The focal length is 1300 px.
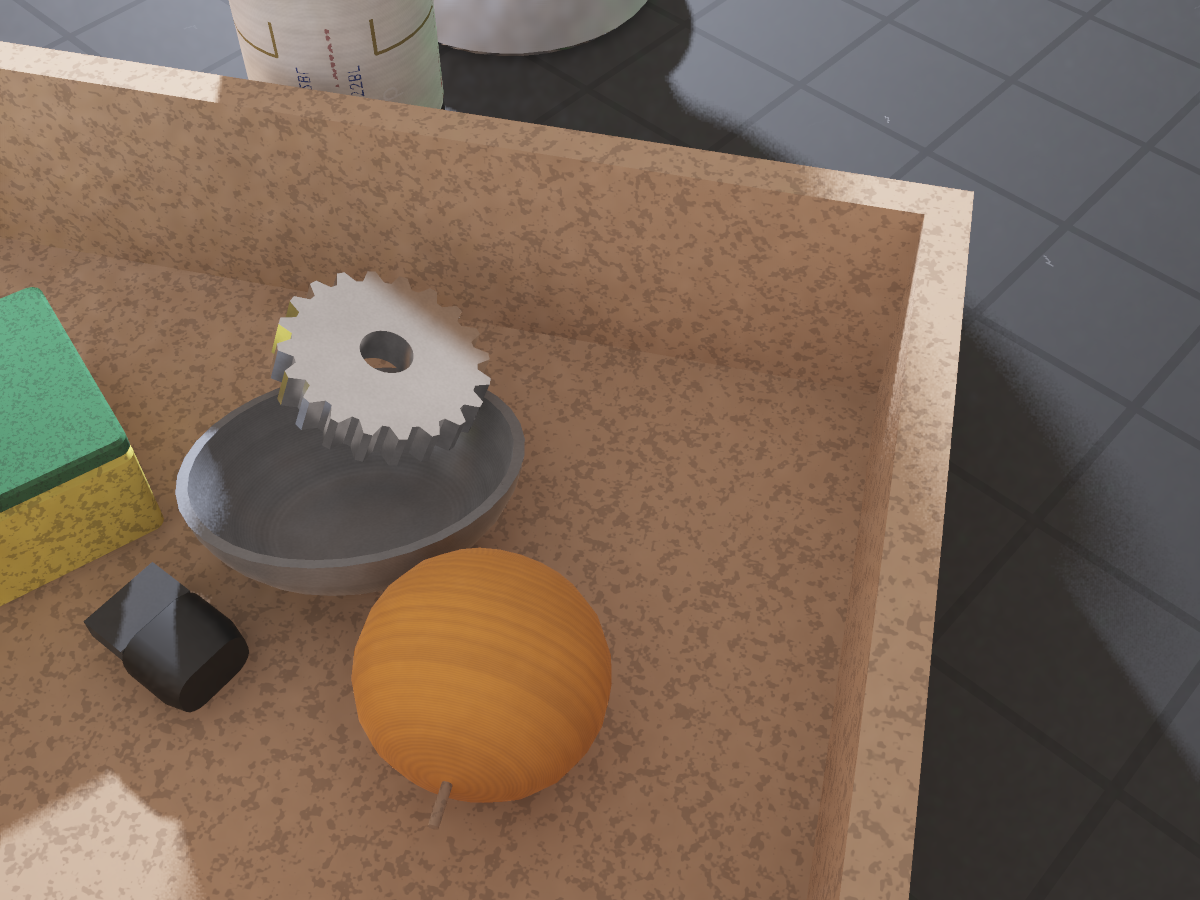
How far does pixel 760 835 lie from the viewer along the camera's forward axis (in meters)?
0.311

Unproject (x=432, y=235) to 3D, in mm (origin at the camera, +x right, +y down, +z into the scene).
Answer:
(-50, -64, 388)

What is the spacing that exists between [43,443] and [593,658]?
0.506ft

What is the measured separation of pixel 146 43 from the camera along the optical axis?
0.509 meters

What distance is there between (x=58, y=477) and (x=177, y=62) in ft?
0.769

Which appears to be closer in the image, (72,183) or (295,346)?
(295,346)

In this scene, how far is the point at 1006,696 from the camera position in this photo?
1.106 ft

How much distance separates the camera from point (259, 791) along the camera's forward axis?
318 mm

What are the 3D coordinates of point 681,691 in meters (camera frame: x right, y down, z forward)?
(0.021, 0.062, 0.335)

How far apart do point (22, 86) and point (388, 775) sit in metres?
0.227

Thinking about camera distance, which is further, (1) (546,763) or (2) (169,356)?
(2) (169,356)

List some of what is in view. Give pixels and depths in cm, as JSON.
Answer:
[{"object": "plug", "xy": [170, 639], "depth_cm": 32.4}]

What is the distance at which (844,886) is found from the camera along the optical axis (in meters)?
0.231

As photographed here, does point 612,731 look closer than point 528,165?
Yes

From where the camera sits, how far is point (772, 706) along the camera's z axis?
1.089ft

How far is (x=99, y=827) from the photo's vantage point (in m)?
0.312

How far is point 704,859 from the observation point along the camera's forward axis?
308 mm

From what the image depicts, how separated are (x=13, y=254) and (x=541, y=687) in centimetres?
26.5
